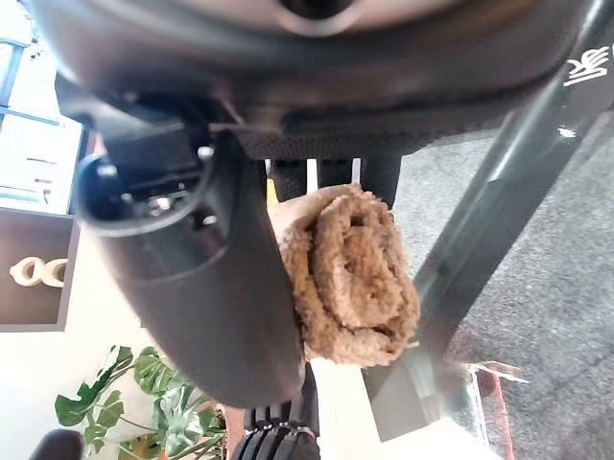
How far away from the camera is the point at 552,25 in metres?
0.043

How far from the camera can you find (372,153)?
0.072 meters

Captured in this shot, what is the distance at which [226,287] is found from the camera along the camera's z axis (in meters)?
0.067

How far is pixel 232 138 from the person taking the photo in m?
0.064

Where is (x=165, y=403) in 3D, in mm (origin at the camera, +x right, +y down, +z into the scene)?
(-584, 685, 1203)

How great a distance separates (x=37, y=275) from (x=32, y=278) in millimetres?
24

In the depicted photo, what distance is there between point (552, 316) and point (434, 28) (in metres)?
0.590

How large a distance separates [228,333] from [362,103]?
2.45 inches

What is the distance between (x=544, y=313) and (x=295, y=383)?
21.68 inches

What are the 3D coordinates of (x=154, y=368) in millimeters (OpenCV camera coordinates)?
(-678, 580, 1299)

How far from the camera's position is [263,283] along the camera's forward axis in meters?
0.076

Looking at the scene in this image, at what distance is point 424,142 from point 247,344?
0.069 meters

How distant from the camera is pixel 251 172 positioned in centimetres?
7.0

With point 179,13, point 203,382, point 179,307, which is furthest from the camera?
point 203,382

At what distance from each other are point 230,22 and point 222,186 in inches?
1.07

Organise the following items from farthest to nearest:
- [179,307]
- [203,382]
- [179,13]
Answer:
1. [203,382]
2. [179,307]
3. [179,13]

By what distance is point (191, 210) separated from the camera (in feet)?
0.176

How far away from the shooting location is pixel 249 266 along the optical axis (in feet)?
0.232

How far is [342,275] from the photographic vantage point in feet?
0.288

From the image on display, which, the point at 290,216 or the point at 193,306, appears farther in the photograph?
the point at 290,216

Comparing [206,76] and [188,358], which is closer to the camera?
[206,76]

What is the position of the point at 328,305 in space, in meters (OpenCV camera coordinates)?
(0.007, 0.021, 0.090)

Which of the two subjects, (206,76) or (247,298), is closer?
(206,76)
